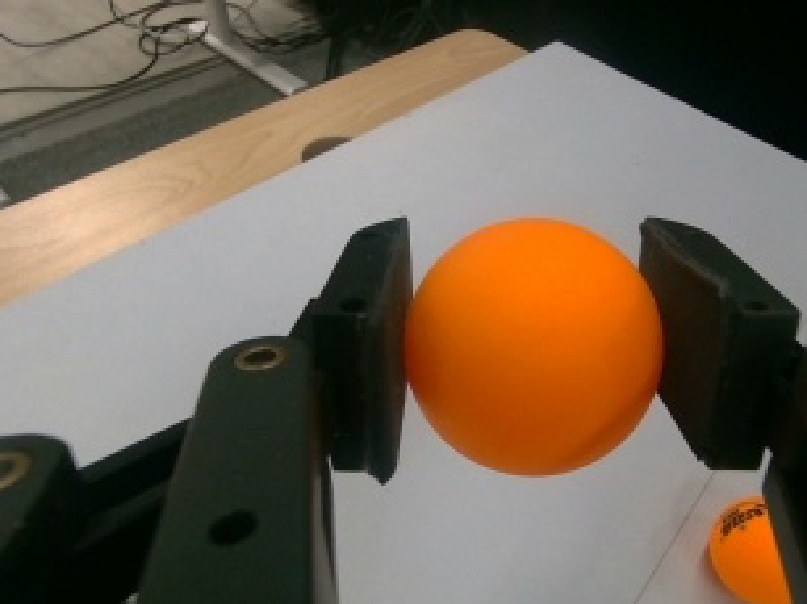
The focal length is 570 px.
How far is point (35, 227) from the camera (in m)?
0.336
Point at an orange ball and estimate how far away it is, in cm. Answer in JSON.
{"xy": [532, 337], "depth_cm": 8.6}
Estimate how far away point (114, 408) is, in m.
0.244
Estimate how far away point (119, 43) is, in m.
1.754
